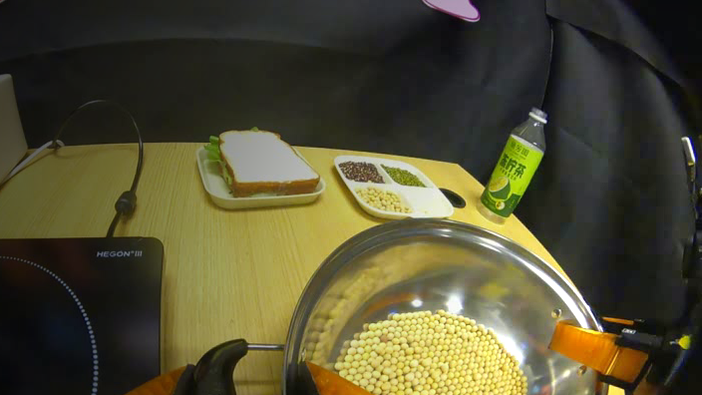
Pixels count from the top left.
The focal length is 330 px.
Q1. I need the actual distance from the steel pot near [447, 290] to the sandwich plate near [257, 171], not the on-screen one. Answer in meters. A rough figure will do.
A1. 0.24 metres

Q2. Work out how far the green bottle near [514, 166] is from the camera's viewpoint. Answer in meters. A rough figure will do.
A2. 0.43 metres

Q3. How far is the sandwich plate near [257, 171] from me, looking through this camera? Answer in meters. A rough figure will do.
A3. 0.34 metres

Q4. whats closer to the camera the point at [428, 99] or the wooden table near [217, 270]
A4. the wooden table near [217, 270]

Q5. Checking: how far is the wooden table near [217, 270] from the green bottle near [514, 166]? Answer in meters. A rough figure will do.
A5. 0.42 metres

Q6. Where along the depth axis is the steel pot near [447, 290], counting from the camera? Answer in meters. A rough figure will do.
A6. 0.25 metres

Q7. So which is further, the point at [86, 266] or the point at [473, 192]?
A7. the point at [473, 192]

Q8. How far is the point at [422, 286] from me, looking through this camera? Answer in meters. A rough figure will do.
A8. 0.25 metres

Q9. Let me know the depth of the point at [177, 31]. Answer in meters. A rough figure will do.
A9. 0.41 metres

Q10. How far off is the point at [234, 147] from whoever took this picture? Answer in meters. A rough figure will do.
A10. 0.37 metres

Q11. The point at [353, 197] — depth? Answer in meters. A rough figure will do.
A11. 0.40 metres

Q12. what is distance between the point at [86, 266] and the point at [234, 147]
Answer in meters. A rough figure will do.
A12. 0.26 metres

